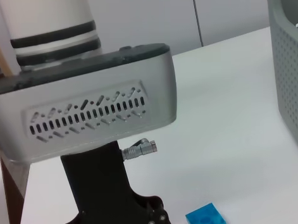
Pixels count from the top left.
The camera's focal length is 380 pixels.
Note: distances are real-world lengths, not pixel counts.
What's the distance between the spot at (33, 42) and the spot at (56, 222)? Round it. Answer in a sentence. The distance separating the spot at (33, 42) and the spot at (56, 222) is roughly 29 centimeters.
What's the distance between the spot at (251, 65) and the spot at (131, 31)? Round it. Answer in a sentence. The distance separating the spot at (251, 65) and the spot at (131, 31) is roughly 27 centimeters.
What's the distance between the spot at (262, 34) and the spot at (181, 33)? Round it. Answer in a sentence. The distance separating the spot at (262, 34) and the spot at (181, 33) is roughly 16 centimeters.
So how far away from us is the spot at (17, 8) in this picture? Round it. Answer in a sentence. The camera is separated from the spot at (17, 8) by 23 centimeters.
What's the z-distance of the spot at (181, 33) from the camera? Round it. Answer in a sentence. In this image, the depth of the spot at (181, 33) is roughly 80 centimeters.
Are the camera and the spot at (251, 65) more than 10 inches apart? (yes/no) Yes.
